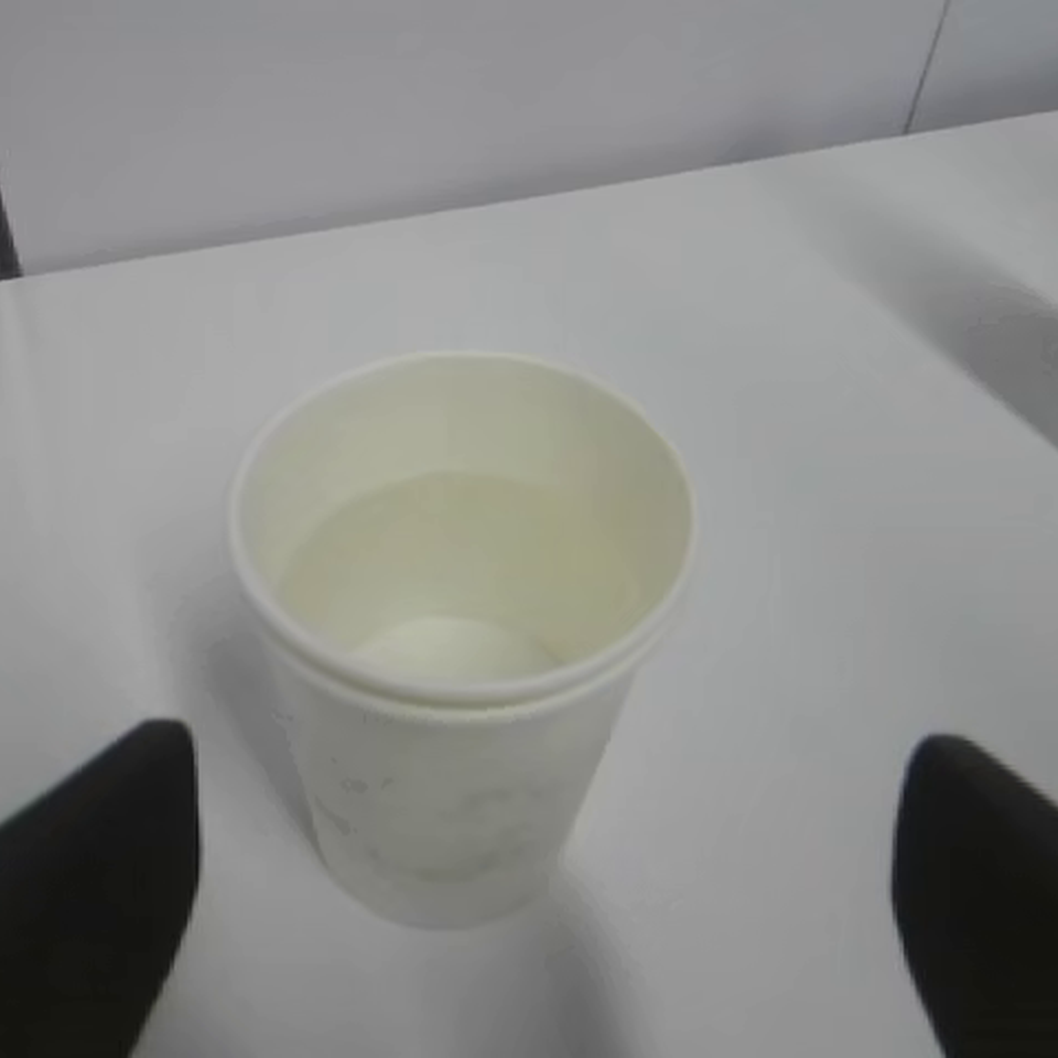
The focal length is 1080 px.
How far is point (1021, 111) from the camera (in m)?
0.543
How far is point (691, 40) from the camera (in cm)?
42.1
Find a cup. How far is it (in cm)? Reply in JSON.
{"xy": [463, 527], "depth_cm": 21.2}
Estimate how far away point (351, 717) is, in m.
0.142
